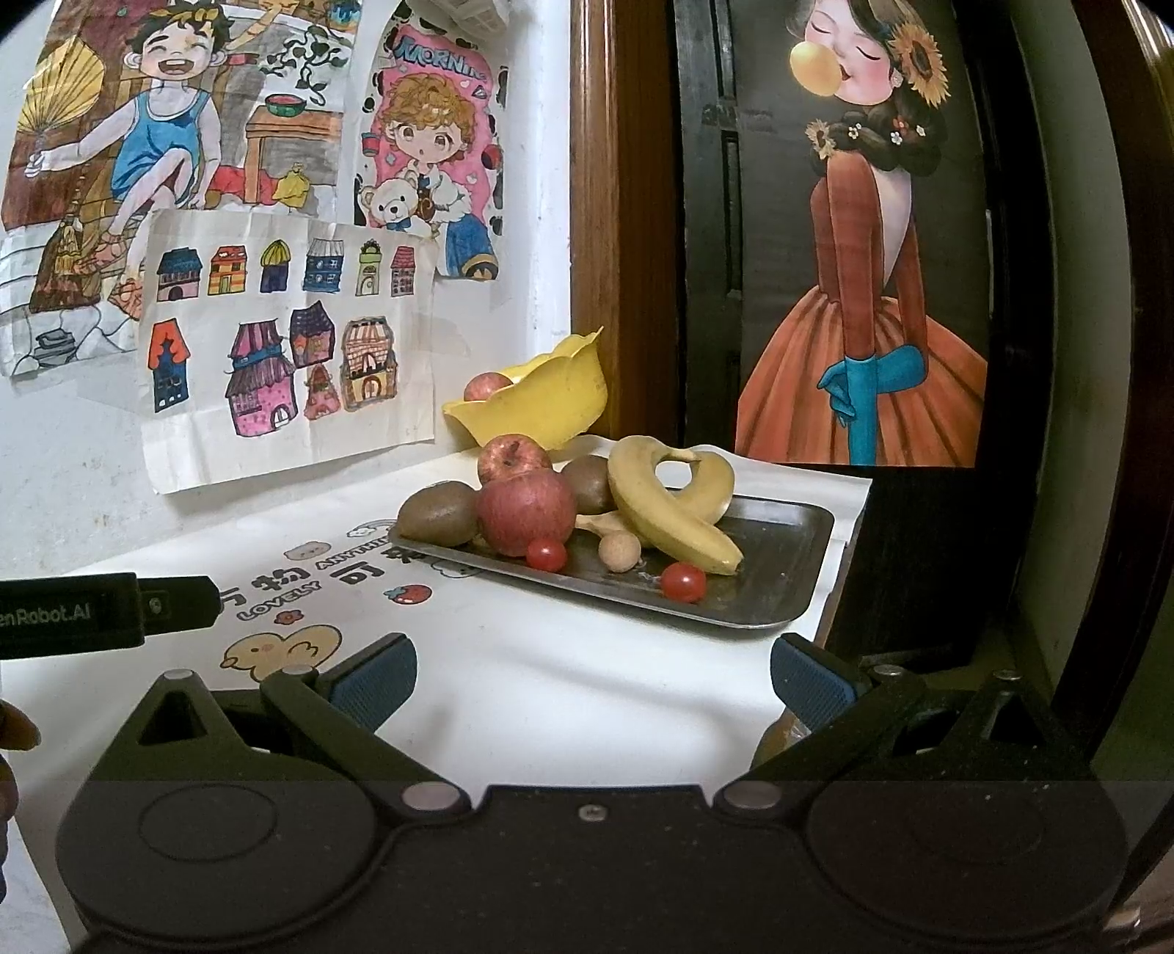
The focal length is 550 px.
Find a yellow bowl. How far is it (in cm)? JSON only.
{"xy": [556, 395], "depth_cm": 58.3}
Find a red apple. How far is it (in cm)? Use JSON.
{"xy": [527, 508], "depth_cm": 35.6}
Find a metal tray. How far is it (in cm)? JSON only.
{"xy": [780, 538], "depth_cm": 39.0}
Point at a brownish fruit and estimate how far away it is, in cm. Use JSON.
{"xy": [588, 485], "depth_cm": 42.4}
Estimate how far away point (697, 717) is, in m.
0.22
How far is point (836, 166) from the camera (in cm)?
82.1
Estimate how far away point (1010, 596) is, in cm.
125.6
